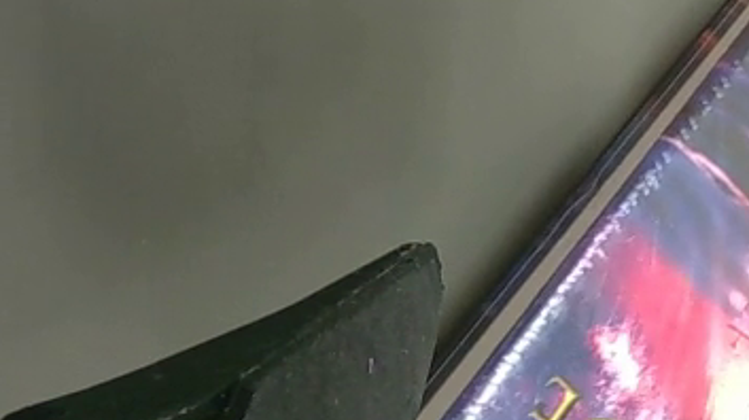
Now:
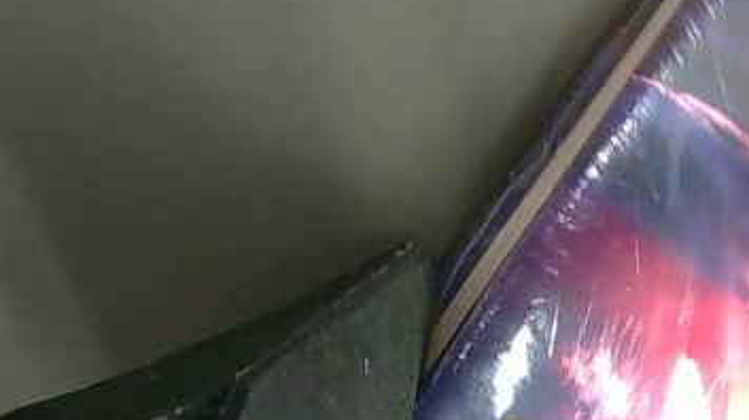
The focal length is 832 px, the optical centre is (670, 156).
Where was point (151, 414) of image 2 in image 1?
on the gripper
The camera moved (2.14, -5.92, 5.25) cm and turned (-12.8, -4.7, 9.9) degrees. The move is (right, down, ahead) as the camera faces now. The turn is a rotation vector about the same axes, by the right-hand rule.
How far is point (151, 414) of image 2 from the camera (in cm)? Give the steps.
Same point in image 1: it moves with the camera, so can't triangulate
Depth by eye ≈ 7.5 cm
